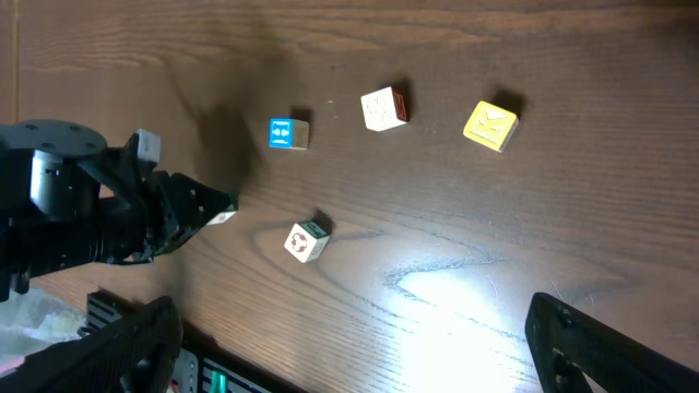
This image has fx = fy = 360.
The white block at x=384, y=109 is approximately 4 cm in width.
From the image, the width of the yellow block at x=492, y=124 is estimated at 3 cm.
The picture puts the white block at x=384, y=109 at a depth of 31 cm.
